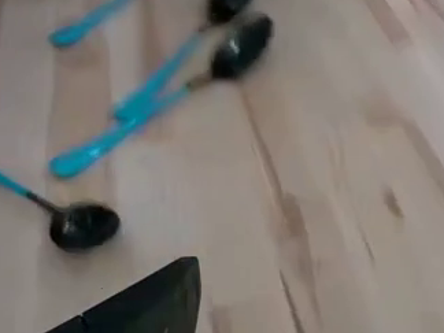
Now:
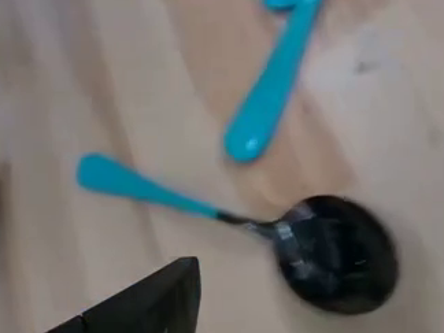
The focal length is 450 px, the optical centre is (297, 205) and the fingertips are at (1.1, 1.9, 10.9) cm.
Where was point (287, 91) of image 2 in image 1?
[100, 155]
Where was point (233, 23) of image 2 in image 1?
[90, 111]
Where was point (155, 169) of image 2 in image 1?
out of view
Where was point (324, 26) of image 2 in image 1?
[136, 135]
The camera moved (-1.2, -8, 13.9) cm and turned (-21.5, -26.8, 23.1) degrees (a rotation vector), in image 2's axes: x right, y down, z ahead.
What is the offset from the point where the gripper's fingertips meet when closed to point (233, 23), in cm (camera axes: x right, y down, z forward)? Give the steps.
In image 1: (90, 111)
Lens distortion: small
With the camera's turn undone = (90, 111) rotated by (21.5, 26.8, -23.1) degrees = (246, -10)
Disparity in y = -10 - 23 = -33 px
Pixels from centre = -10 - 205 = -215 px
Depth = (focal length * move down - pixels from centre * move ahead) / disparity = (450 * (-8) - (-215) * 13.9) / (-33) = (-3600 - (-2988.5)) / (-33) = -611.5 / (-33) = 18.5 cm
Right of the camera = (x - centre x) * depth / focal length = (233 - 297) * 18.5 / 450 = -2.6 cm
Down from the camera = (y - centre y) * depth / focal length = (23 - 205) * 18.5 / 450 = -7.5 cm
Offset = (right, down, depth) - fingertips = (-2.6, -7.5, 18.5) - (1.1, 1.9, 10.9) = (-3.7, -9.4, 7.6) cm
Between the fingers? no
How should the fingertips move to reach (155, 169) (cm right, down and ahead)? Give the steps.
In image 1: out of view, so can't triangulate
Depth by eye: about 19.5 cm
Right of the camera = (x - centre x) * depth / focal length = (155 - 297) * 19.5 / 450 = -6.2 cm
Down from the camera = (y - centre y) * depth / focal length = (169 - 205) * 19.5 / 450 = -1.6 cm
Offset = (right, down, depth) - fingertips = (-6.2, -1.6, 19.5) - (1.1, 1.9, 10.9) = (-7.3, -3.5, 8.6) cm
Between the fingers? no
